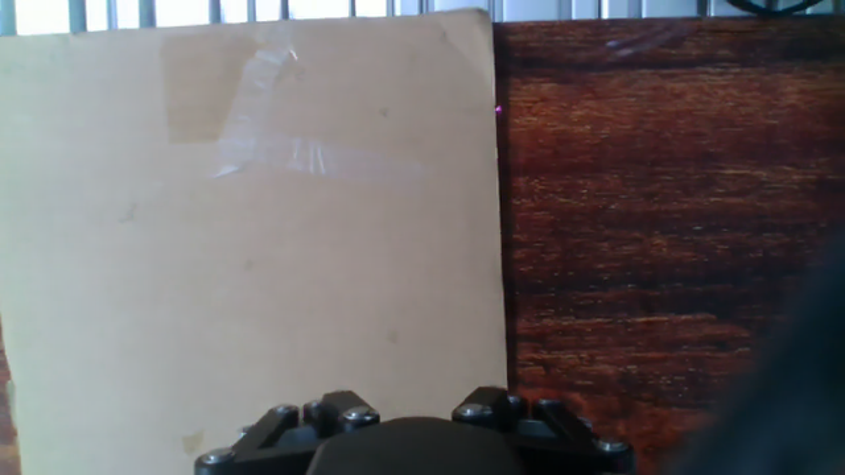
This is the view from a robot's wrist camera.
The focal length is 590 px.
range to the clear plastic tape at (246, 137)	33.6 cm.
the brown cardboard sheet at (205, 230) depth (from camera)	34.0 cm.
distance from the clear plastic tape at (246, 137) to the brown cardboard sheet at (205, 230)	5.7 cm.
